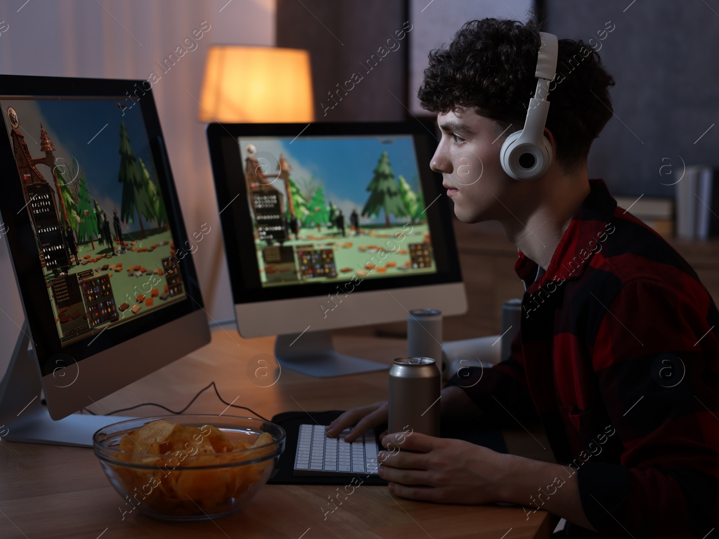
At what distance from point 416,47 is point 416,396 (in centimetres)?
284

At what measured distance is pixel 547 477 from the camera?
2.87 ft

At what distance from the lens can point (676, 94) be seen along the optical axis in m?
2.78

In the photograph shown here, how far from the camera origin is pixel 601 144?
2996 mm

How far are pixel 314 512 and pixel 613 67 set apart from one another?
8.44 ft

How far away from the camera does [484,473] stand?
884 mm

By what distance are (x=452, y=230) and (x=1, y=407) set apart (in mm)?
1018

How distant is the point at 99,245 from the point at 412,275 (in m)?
0.76

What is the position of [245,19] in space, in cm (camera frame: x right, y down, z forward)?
(-51, -113, 325)

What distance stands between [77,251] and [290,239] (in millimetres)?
568

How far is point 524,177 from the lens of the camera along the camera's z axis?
1.05m

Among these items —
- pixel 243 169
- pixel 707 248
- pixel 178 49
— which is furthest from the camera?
pixel 178 49

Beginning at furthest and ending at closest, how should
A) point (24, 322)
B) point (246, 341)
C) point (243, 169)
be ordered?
point (246, 341), point (243, 169), point (24, 322)

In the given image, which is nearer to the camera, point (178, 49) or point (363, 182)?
point (363, 182)

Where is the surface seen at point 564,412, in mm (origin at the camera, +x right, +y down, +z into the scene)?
(286, 200, 1005)

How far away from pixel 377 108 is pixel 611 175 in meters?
1.25

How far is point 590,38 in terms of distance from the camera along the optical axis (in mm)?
2946

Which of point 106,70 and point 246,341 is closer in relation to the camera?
point 246,341

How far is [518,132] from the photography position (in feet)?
3.45

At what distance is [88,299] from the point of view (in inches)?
41.0

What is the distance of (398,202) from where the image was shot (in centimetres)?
166

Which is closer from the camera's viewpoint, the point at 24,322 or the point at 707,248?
the point at 24,322

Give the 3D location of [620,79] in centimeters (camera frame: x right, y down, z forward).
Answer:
(105, -77, 290)
